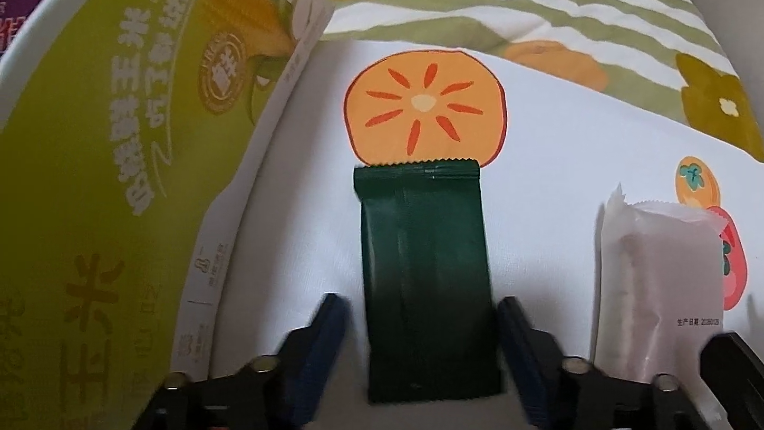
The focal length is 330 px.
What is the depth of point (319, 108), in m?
0.13
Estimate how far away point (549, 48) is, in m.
0.38
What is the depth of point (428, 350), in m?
0.10
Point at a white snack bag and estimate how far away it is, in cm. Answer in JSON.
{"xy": [660, 251], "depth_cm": 9.4}
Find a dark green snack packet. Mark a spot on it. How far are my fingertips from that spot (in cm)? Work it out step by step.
Where the fingertips would meet: pixel (417, 309), depth ≈ 13.1 cm
Dark green snack packet: pixel (426, 267), depth ≈ 11.1 cm
Forward = object depth − fingertip depth = 11.1 − 13.1 = -2.0 cm
Right of the fingertips ≈ 0.3 cm
Down from the fingertips ≈ -2.0 cm
Total distance = √(forward² + right² + down²) = √((-2.0)² + 0.3² + (-2.0)²) = 2.8 cm
